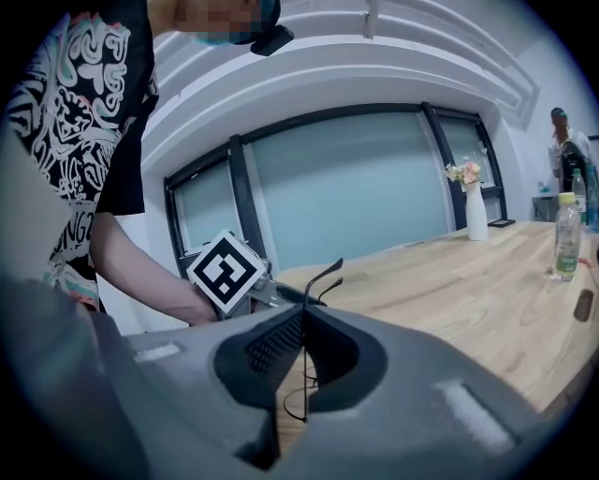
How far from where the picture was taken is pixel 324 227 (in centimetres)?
104.4

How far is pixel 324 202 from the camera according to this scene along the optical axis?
1.02m

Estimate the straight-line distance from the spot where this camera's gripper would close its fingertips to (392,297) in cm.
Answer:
29.8

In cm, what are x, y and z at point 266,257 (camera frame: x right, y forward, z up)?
(-28.4, 110.7, -15.0)

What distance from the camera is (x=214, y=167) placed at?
1081 mm

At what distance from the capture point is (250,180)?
107.0cm

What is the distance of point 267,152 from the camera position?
103.2 cm

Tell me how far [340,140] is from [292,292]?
1.16m

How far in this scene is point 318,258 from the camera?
107.7 cm

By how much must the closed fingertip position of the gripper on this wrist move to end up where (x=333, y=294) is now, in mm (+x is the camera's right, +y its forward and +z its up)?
(96, 274, -106)

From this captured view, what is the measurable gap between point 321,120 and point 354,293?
1.23 meters

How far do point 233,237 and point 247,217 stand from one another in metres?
0.93

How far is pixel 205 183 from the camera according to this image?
1.11 m

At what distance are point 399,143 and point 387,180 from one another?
0.35m

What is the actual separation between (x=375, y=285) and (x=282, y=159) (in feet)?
3.48

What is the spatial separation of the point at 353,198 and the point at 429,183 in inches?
26.98

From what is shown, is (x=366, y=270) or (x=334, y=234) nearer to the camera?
(x=366, y=270)

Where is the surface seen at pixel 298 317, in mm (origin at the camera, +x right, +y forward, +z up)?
(-3, 97, -58)

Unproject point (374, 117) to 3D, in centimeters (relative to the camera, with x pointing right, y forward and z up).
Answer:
(59.8, 88.3, 99.2)

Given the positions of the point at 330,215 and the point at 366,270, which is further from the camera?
the point at 330,215

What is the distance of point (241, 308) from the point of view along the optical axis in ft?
0.45

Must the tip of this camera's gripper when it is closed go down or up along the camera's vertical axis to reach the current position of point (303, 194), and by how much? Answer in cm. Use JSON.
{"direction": "up", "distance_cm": 38.1}

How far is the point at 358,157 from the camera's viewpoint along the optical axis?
0.95 metres

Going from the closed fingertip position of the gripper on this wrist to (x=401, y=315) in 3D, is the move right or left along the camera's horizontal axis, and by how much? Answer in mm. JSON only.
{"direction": "right", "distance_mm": 201}
